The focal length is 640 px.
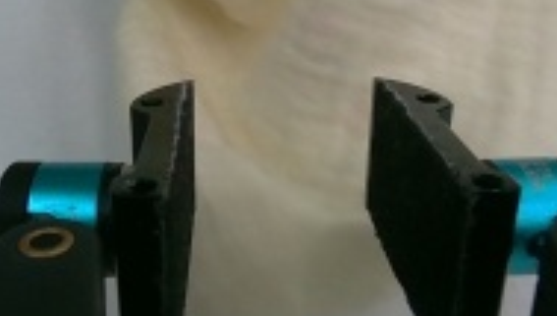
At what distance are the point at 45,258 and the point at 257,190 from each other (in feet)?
0.242

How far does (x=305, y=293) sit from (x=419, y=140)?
0.056 m

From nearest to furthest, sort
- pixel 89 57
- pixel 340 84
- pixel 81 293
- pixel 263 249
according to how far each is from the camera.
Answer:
pixel 81 293 < pixel 263 249 < pixel 340 84 < pixel 89 57

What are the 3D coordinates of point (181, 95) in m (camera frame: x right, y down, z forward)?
(-0.015, -0.009, 0.095)

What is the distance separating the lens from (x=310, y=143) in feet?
0.494

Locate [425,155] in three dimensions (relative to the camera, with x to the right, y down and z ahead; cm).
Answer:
(1.9, -0.1, 8.5)

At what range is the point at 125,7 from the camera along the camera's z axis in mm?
170

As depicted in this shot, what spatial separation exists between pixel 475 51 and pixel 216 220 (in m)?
0.080

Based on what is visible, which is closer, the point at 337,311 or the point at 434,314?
the point at 434,314

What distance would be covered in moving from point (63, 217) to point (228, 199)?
6.0 centimetres

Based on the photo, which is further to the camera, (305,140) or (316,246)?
(305,140)

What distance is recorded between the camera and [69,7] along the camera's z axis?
18.0cm

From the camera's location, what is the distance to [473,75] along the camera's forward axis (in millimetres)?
161

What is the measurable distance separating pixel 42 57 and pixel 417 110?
11.6 centimetres

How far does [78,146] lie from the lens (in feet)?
0.514

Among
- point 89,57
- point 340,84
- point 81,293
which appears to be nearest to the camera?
point 81,293

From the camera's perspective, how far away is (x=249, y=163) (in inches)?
5.78

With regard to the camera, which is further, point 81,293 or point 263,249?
point 263,249

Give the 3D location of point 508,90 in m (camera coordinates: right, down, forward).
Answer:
(0.056, -0.017, 0.162)

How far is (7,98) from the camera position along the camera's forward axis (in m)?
0.163

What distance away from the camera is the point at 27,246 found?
0.067m

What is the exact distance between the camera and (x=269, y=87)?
0.511 feet

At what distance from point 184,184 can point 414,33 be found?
8.9cm
